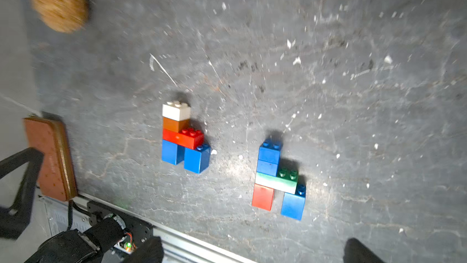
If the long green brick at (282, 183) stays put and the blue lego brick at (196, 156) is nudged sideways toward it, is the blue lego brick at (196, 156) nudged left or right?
right
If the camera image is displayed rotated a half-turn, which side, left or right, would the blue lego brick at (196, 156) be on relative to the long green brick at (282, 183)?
right
